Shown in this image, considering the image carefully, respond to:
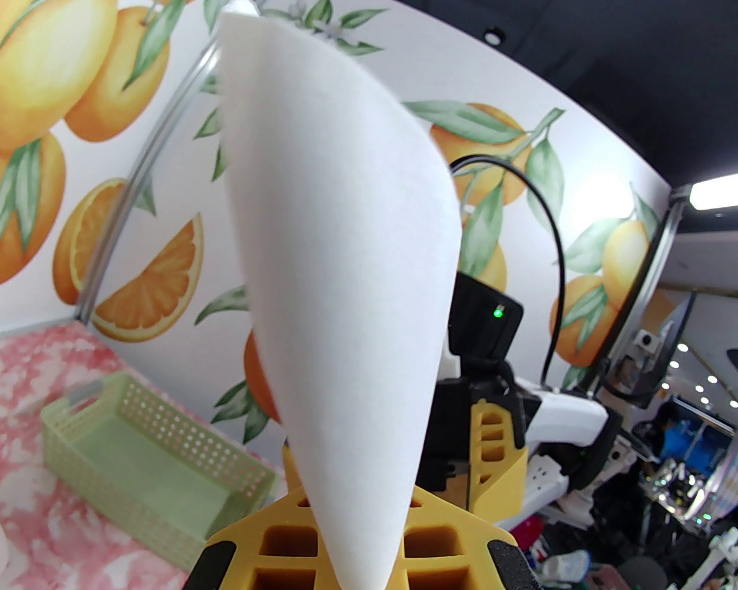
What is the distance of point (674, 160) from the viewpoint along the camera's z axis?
2623 mm

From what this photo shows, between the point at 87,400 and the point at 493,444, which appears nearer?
the point at 493,444

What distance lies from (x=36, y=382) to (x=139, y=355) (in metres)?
0.303

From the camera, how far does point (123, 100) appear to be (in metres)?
0.526

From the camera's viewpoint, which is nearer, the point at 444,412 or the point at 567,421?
the point at 444,412

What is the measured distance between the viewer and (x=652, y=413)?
2.635 m

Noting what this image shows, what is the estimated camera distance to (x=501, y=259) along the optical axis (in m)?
0.701

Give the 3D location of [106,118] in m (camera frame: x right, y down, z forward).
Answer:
(-0.448, -0.306, 0.510)

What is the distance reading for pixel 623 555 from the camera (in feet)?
6.980

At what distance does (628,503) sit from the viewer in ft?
8.131

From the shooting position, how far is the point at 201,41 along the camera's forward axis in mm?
613

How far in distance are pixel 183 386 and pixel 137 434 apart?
0.750 feet

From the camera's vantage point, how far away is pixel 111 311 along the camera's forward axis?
72.5 cm

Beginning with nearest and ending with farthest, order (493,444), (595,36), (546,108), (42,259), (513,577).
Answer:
(513,577)
(493,444)
(42,259)
(546,108)
(595,36)

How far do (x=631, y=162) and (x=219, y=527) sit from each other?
100.5 centimetres

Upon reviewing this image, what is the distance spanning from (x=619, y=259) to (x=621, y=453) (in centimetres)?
44.4

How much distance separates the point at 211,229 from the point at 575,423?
2.216 feet

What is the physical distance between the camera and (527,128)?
678 millimetres

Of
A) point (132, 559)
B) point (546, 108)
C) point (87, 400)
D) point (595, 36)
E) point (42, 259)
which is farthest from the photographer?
point (595, 36)

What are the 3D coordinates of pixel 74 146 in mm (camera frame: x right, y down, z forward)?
(-481, -246, 473)

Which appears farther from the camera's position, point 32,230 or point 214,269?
point 214,269

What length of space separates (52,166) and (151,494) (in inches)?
20.57

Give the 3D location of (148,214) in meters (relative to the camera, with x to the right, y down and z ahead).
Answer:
(-0.449, -0.166, 0.705)
